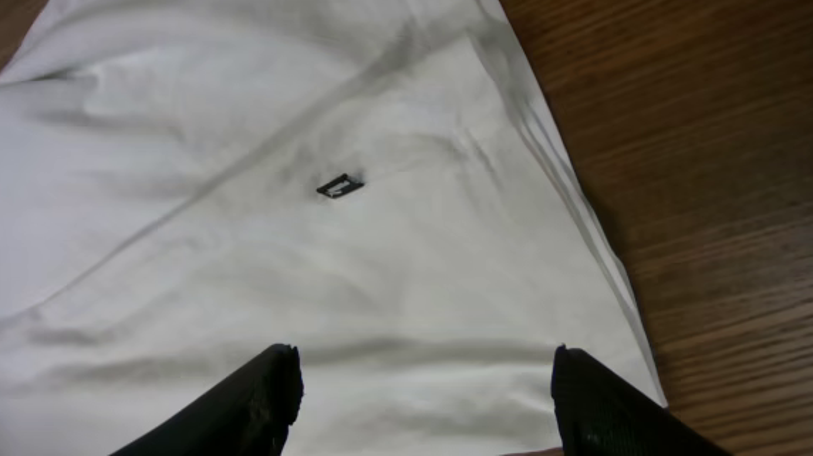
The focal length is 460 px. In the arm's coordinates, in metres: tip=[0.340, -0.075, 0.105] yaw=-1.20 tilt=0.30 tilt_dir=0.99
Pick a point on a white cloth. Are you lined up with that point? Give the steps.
White cloth: at (229, 73)
Going straight down, the gripper lands at: (472, 228)
Offset right in the picture ≈ -0.116 m
Offset up in the picture ≈ 0.070 m
Picture right, in the arm's axes = (cos(yaw), sin(yaw)) = (cos(-1.20), sin(-1.20)) = (0.362, -0.932)
Picture up, in the arm's axes = (-sin(yaw), cos(yaw)) = (0.932, 0.362)
Move = offset right × picture right + offset up × picture up = -0.116 × (0.362, -0.932) + 0.070 × (0.932, 0.362) = (0.023, 0.133) m
Target = tip + move = (0.340, -0.075) + (0.023, 0.133) = (0.363, 0.058) m
Distance to move = √(0.023² + 0.133²) = 0.135 m
Lined up (within 0.02 m)? 0.135 ≥ 0.02, so no
